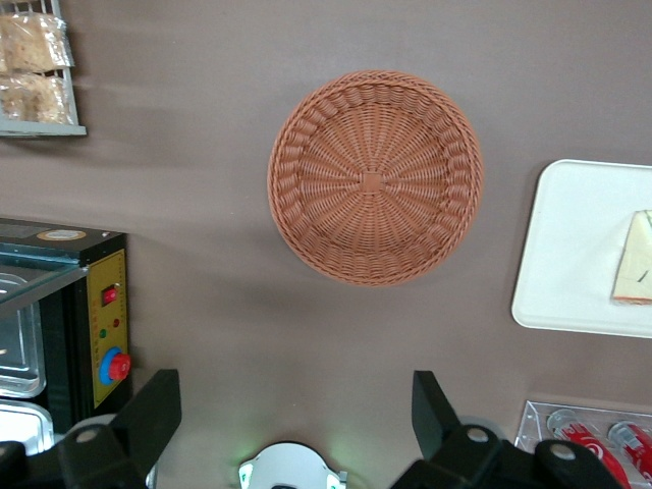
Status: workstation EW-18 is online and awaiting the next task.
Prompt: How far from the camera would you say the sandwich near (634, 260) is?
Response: The sandwich near (634, 260) sits about 60.2 centimetres away.

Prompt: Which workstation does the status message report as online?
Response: The status message reports that workstation EW-18 is online.

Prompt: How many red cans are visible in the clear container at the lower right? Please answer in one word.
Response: Two

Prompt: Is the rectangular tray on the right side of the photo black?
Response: No, it is white.

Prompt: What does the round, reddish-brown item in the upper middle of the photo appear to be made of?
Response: Woven wicker

